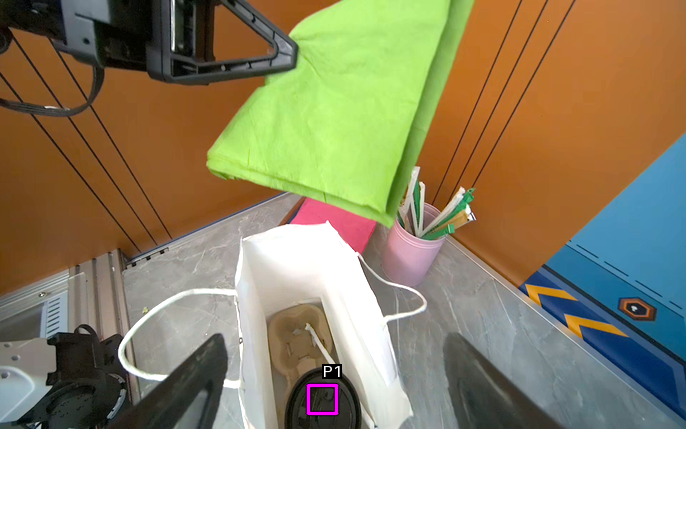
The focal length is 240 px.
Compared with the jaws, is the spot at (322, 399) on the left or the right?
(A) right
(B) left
B

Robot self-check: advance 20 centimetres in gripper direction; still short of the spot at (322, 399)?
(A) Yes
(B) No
B

